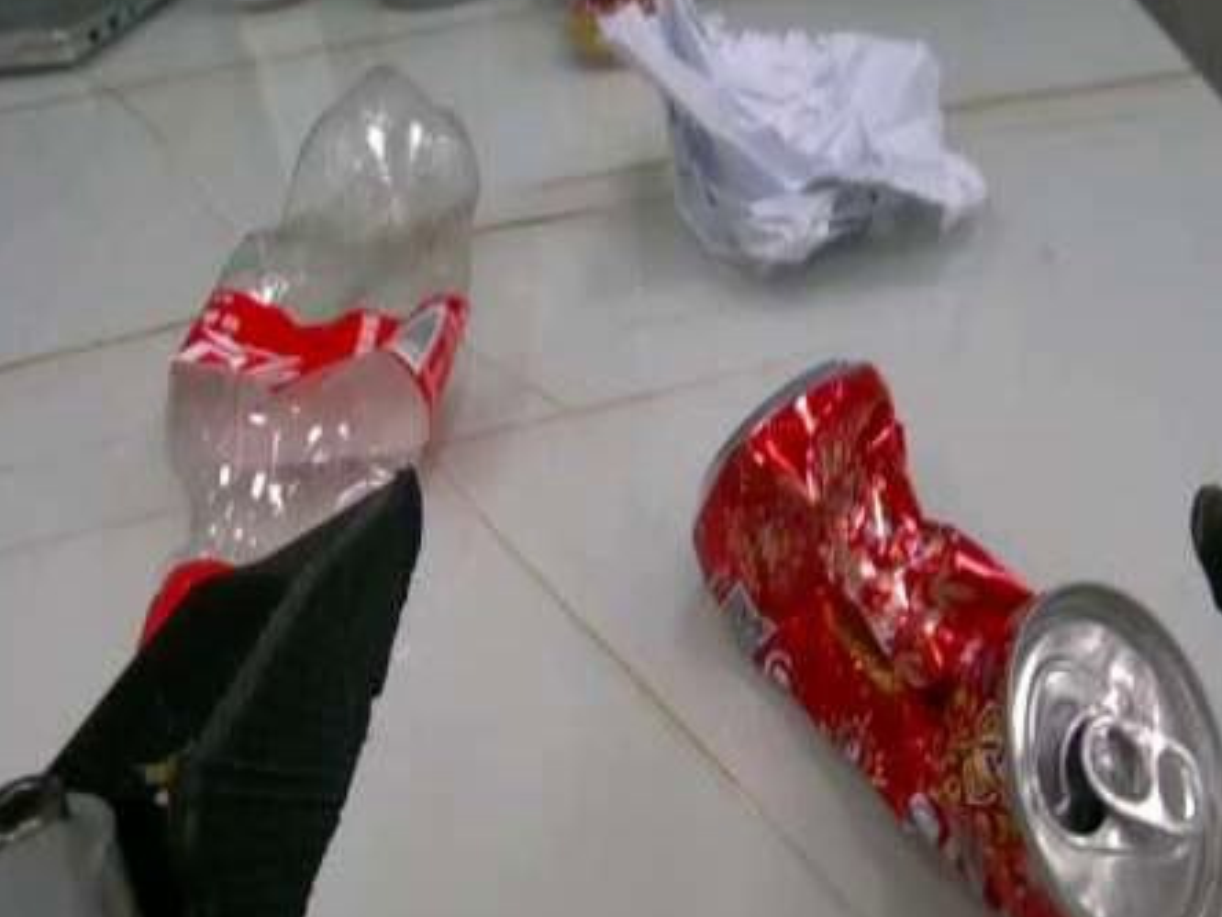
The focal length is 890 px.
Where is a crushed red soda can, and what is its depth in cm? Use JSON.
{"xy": [1033, 731], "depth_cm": 16.7}
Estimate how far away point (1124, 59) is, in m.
0.458
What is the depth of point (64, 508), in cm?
29.3
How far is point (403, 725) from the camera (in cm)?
22.5
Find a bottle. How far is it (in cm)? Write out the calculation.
Location: (317, 353)
Edges: (202, 314), (428, 445)
Size in the image = sqrt((428 - 202)^2 + (445 - 314)^2) = 261 px
True size: about 8.3 cm
Depth = focal length * true size / size in the image = 890 * 8.3 / 261 = 28.3 cm
